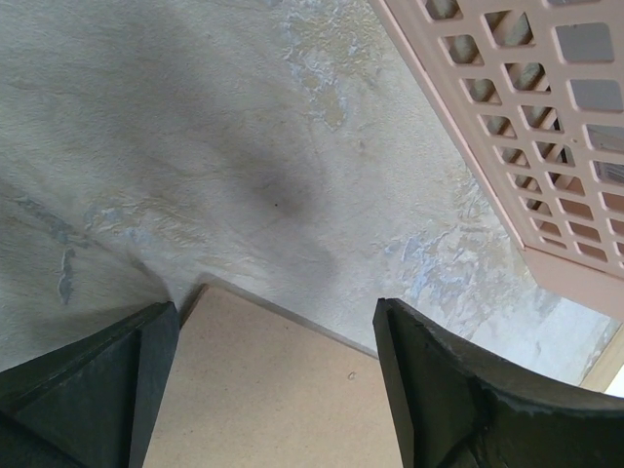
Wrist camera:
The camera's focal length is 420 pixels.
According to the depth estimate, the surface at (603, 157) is 153mm from the camera.
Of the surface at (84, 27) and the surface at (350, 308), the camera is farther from the surface at (350, 308).
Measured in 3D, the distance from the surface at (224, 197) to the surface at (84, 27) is 64mm.
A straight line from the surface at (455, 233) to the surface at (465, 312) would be 61mm long.
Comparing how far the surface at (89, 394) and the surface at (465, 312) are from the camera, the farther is the surface at (465, 312).
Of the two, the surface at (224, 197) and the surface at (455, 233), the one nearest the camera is the surface at (224, 197).
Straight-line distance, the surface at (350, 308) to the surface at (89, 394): 132mm.
